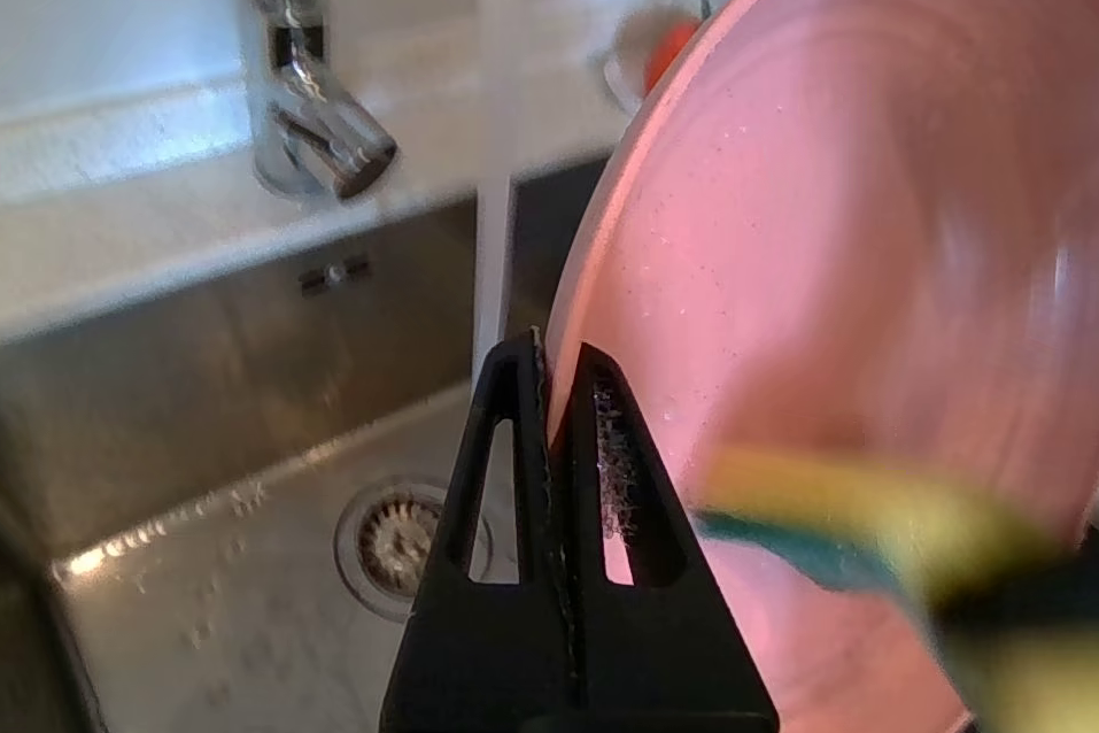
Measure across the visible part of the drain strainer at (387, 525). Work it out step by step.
Physical span ~ 9.9 cm
Endpoints: (363, 603), (402, 479)
Apparent span = sqrt((402 - 363)**2 + (603 - 479)**2) = 130 px
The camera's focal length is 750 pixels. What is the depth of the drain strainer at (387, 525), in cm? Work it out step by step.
Distance from the camera = focal length * physical span / apparent span = 750 * 9.9 / 130 = 57.1 cm
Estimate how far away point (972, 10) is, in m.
0.15
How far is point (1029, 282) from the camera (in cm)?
18.4
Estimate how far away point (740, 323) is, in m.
0.16
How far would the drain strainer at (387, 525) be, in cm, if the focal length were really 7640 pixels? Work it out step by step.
Distance from the camera = focal length * physical span / apparent span = 7640 * 9.9 / 130 = 581.8 cm
